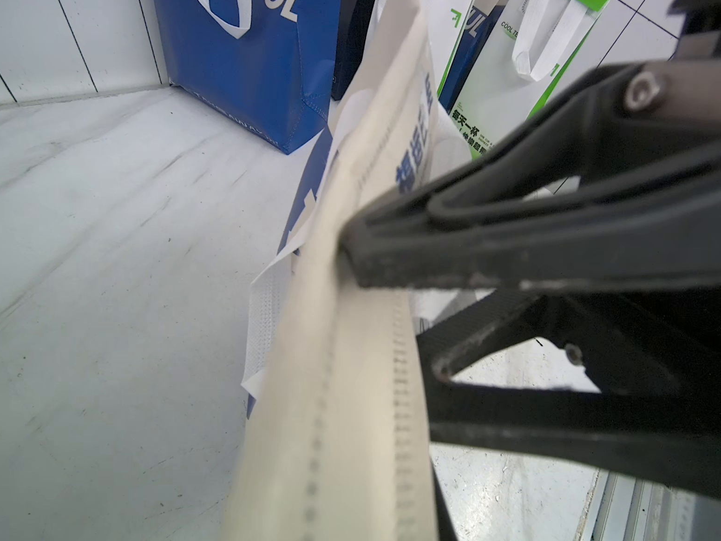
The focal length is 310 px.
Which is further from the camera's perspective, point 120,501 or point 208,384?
point 208,384

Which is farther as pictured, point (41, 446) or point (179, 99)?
point (179, 99)

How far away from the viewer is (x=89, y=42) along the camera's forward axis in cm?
42.7

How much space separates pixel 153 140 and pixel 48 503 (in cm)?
33.7

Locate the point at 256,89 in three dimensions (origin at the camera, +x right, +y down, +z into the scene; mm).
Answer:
(-122, -204, 398)

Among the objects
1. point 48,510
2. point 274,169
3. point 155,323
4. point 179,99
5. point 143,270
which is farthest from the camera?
point 179,99

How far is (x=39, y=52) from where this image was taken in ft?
1.336

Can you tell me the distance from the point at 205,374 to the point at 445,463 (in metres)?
0.220

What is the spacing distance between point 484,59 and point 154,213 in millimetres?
490

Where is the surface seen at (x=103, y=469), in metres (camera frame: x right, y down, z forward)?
(-0.170, 0.125, 0.230)

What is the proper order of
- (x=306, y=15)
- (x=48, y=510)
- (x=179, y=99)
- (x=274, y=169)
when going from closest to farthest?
(x=48, y=510)
(x=306, y=15)
(x=274, y=169)
(x=179, y=99)

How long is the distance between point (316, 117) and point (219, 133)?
130 mm

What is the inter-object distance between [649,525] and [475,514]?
0.201 m

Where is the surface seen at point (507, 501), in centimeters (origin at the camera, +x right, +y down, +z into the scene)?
(13.4, 19.7, 26.8)

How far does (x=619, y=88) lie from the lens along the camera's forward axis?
62 mm

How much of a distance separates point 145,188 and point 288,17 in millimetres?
223

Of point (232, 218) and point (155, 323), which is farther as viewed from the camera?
point (232, 218)

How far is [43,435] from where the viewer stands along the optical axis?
0.768ft

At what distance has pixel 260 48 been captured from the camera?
365mm

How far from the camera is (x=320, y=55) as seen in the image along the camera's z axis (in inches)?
16.06

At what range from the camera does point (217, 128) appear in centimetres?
44.2

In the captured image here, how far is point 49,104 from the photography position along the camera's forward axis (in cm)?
39.6

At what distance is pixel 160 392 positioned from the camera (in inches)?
10.26
